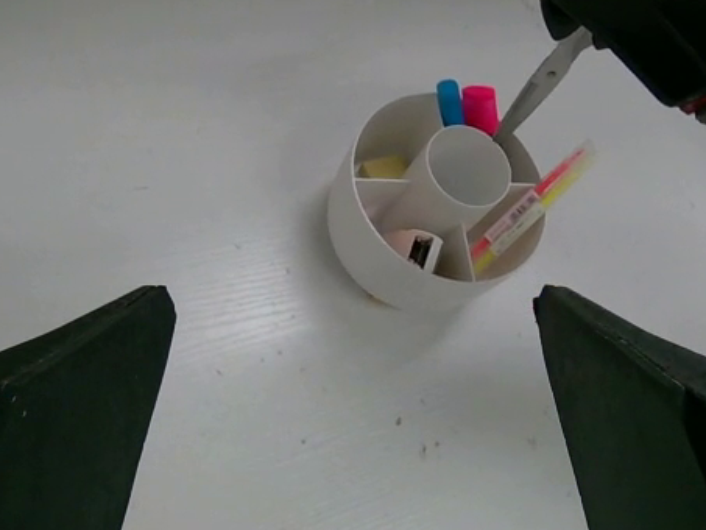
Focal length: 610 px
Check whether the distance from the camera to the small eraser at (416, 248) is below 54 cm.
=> Yes.
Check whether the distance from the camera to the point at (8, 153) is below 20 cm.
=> No.
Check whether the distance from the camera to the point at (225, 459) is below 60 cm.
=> Yes.
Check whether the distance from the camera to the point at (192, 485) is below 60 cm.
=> Yes.
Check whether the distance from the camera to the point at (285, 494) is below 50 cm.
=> Yes.
